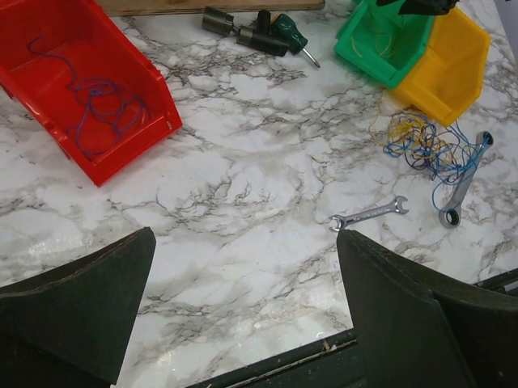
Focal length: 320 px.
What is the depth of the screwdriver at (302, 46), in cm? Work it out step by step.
Real size ≈ 9.8 cm
Opposite edges: (274, 18), (320, 65)
Size in the image = √((320 - 274)² + (65 - 18)²) = 66 px
Distance = focal length × real size / size in the image = 320 × 9.8 / 66 = 47.5 cm
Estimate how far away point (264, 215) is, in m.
0.419
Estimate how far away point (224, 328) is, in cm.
37.1
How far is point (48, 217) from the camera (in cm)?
33.5
